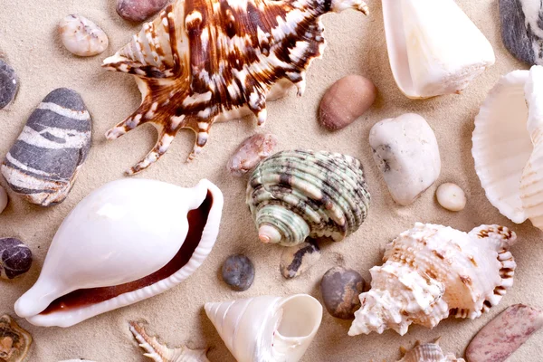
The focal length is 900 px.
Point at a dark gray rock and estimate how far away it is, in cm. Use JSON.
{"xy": [341, 291], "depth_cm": 33.9}
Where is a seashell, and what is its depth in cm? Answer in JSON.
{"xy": [123, 250], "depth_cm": 31.6}
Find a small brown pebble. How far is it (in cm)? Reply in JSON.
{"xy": [346, 101], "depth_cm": 34.2}
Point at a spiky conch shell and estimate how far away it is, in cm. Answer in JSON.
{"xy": [437, 277], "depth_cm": 32.9}
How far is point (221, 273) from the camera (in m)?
0.34
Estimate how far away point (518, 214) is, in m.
0.34
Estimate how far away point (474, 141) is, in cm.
34.9
